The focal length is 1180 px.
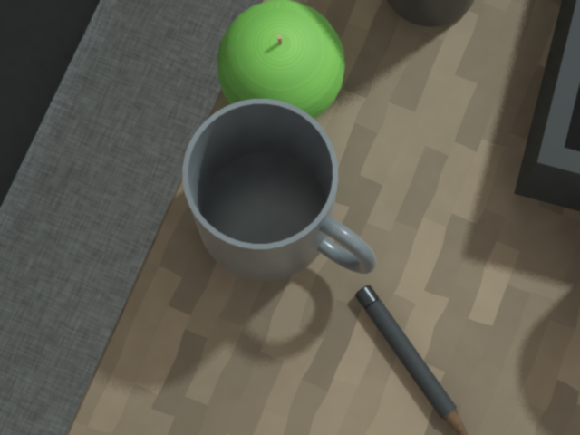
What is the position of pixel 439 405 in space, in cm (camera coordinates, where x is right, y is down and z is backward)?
(9.1, 11.4, -71.9)

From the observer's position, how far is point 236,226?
2.465 feet

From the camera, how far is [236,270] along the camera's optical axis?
73.1cm

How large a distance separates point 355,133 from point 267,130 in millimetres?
78

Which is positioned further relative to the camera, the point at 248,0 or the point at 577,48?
the point at 248,0

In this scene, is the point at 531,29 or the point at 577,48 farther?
the point at 531,29

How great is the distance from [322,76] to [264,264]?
0.119 metres

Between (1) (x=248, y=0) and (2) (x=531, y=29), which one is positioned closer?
(2) (x=531, y=29)

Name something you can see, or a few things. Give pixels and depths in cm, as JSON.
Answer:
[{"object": "mug", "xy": [267, 192], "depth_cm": 75.6}]

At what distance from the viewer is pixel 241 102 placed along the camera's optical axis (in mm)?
666

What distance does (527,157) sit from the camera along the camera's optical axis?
0.738m

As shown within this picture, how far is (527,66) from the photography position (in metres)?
0.779

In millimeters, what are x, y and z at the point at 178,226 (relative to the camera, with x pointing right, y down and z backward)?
(-71, 5, -756)

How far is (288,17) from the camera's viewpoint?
71.2 cm

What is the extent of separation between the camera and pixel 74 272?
151.9 cm

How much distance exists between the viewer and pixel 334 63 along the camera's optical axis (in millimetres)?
719

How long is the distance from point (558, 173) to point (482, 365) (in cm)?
13.0

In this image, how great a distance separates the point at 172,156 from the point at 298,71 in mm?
863
